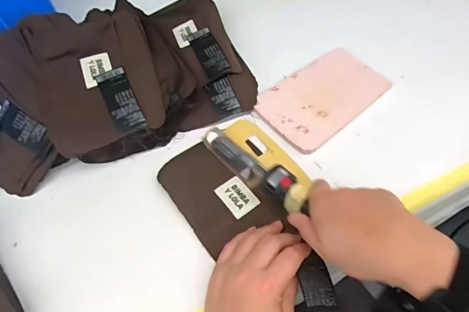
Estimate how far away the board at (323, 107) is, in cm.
50.1
